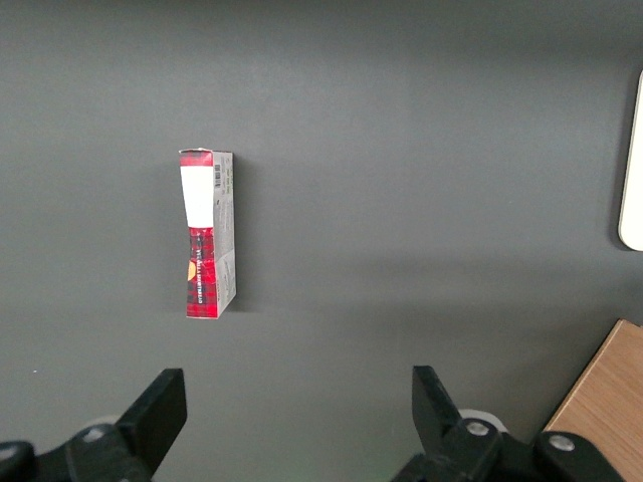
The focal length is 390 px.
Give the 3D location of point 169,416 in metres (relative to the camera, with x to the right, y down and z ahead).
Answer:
(-0.050, 0.055, 0.125)

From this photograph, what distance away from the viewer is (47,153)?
0.529m

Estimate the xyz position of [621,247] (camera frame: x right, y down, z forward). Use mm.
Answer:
(431, 2, 562)

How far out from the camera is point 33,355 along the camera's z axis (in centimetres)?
59.3

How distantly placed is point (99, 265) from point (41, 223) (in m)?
0.097

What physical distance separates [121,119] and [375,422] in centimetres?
58.1

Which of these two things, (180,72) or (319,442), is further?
(319,442)

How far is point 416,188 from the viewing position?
54.1 centimetres

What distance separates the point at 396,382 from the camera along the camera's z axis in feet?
1.987

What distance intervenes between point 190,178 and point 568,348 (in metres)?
0.593

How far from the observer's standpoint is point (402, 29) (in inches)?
19.61

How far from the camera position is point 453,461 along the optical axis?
0.083 m

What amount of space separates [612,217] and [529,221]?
0.118m

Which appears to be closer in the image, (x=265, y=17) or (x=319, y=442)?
(x=265, y=17)

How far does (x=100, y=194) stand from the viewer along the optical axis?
0.540 meters

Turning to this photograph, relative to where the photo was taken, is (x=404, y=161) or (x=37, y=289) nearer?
(x=404, y=161)

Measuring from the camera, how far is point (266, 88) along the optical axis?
20.19 inches

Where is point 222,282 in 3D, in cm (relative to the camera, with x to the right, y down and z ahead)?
(-13.0, 4.7, 49.8)

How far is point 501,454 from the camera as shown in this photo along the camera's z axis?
0.310ft

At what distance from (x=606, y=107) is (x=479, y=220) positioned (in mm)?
220

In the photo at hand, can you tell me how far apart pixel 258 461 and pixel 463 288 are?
1.409ft
